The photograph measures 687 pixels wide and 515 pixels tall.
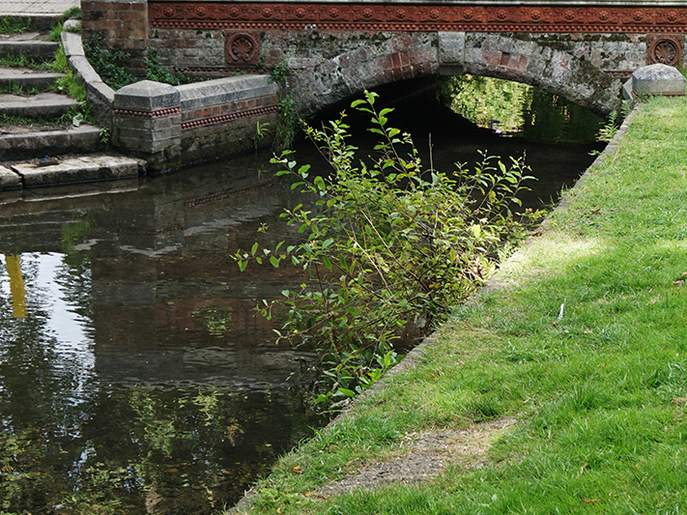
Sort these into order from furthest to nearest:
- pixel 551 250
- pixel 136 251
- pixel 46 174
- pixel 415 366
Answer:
pixel 46 174
pixel 136 251
pixel 551 250
pixel 415 366

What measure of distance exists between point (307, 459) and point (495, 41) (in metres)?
9.52

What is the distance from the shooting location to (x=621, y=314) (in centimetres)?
586

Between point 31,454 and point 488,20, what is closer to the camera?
point 31,454

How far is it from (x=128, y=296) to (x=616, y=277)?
4.18 meters

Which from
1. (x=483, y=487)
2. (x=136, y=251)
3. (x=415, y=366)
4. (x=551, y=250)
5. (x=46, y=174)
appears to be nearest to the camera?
(x=483, y=487)

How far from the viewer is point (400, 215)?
7533 mm

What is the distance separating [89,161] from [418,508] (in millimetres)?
9002

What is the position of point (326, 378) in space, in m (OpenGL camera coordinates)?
(-0.10, -0.71, -7.32)

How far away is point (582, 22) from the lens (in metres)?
13.5

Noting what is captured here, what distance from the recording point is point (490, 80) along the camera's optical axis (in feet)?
68.6

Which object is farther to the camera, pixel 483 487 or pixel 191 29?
pixel 191 29

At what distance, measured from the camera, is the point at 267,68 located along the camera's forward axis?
1420 centimetres

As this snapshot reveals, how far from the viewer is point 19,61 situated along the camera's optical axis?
14299 mm

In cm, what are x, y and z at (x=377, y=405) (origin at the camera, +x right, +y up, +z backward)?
(14, -62, -524)

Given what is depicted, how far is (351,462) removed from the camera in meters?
4.75

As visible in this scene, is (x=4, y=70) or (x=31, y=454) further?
(x=4, y=70)

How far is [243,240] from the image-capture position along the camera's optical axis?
35.2 ft

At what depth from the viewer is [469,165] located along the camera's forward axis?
13.9 meters

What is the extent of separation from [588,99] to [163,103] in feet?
15.1

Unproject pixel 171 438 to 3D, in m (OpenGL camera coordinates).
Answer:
(-0.90, -0.96, -6.66)

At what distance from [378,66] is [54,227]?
4.48 meters

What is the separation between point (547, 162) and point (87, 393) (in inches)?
312
